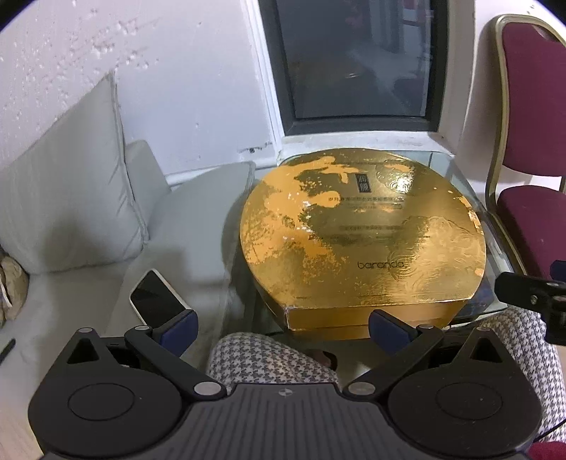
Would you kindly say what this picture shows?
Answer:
It shows a gripper's view of a scuffed gold box on a glass surface, between a grey cushioned seat and a dark red chair.
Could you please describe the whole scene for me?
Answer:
A worn, gold-coloured box with rounded sides sits on a glass surface below a dark-framed window, with a grey cushioned seat to the left and a dark red chair to the right. A black-screened phone lies on the grey seat. Dark gripper parts with blue pads and some speckled grey material fill the bottom of the view.
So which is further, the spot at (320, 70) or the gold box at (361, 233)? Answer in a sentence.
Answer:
Between the spot at (320, 70) and the gold box at (361, 233), the more distant from the lens is the spot at (320, 70).
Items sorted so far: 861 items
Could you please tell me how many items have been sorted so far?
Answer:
So far, 861 items have been sorted.
